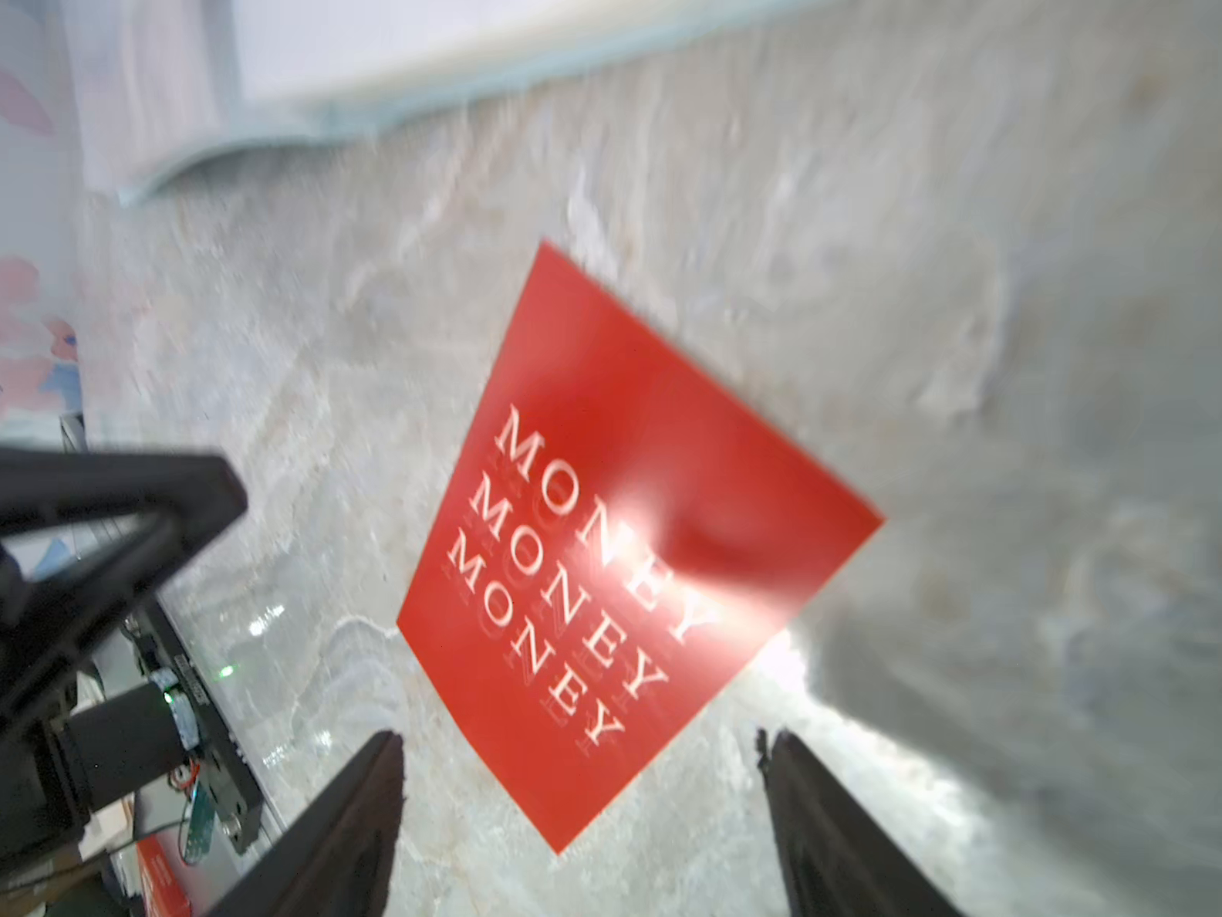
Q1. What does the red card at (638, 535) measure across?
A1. ~94 mm

